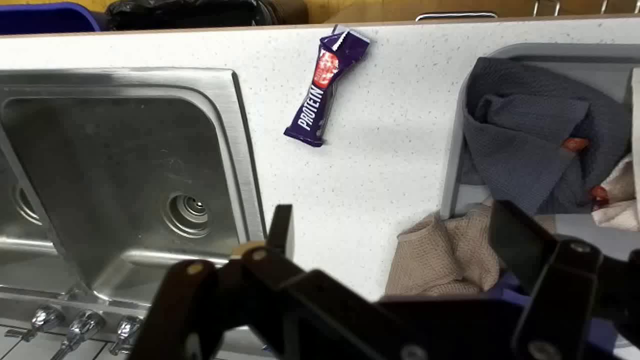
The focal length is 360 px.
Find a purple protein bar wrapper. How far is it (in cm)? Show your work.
Location: (320, 90)
Edges: (298, 140), (351, 30)
Size in the image = √((351 - 298)² + (140 - 30)²) = 122 px
Real size ≈ 14.2 cm
Distance from the camera = focal length × real size / size in the image = 360 × 14.2 / 122 = 41.9 cm
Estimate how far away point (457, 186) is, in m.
0.45
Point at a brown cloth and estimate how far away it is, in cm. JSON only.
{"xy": [429, 257], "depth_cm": 43.9}
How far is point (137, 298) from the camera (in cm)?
73.4
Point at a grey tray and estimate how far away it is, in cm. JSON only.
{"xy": [453, 165], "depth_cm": 42.8}
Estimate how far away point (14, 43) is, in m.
0.48
